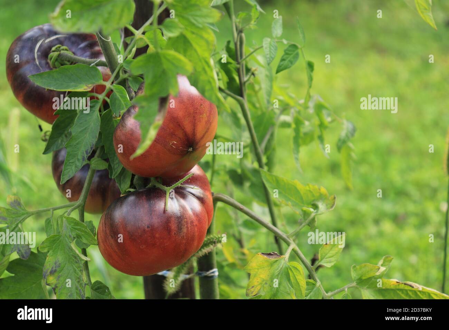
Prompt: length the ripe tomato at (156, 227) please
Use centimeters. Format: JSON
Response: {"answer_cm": 9.7}

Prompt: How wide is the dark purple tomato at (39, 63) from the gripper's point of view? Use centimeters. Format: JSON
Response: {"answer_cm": 8.6}

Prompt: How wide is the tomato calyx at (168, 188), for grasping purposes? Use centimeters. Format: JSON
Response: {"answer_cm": 3.6}

